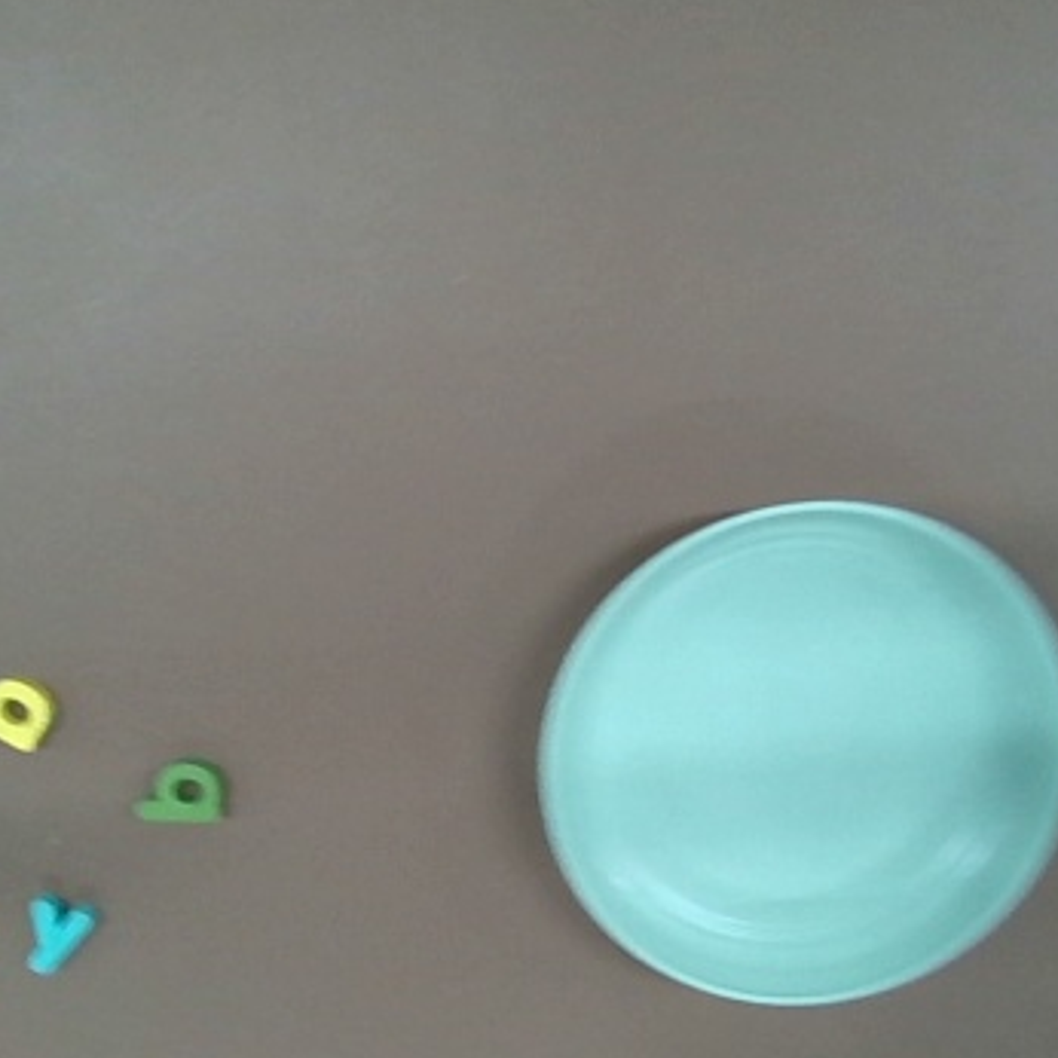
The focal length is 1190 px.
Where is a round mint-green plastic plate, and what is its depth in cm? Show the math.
Position in the image: (811, 729)
Endpoints: (762, 513), (859, 996)
Size in pixels = sqrt((859 - 762)^2 + (996 - 513)^2) = 493 px
True size ≈ 19.7 cm
Distance = focal length * true size / size in pixels = 1190 * 19.7 / 493 = 47.6 cm
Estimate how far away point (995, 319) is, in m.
0.423
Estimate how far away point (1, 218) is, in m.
0.411
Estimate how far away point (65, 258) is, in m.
0.414
